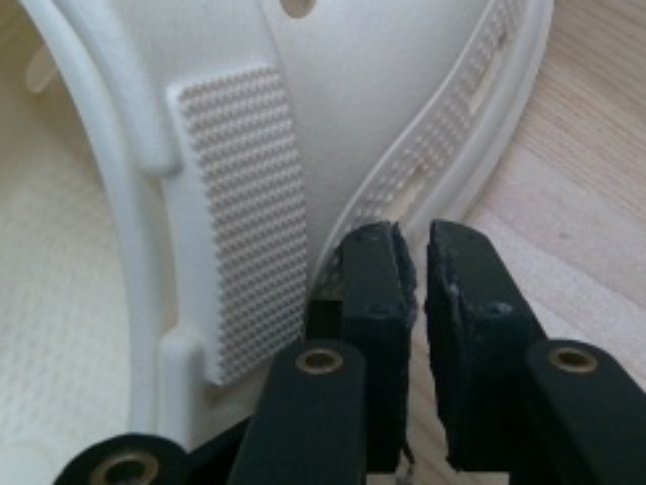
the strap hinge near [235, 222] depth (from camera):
0.076 m
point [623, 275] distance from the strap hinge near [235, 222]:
0.102 m
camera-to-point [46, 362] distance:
0.149 m
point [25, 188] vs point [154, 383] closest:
point [154, 383]
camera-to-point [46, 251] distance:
0.161 m
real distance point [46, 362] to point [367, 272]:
0.104 m
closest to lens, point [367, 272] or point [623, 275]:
point [367, 272]
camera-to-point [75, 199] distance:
0.166 m
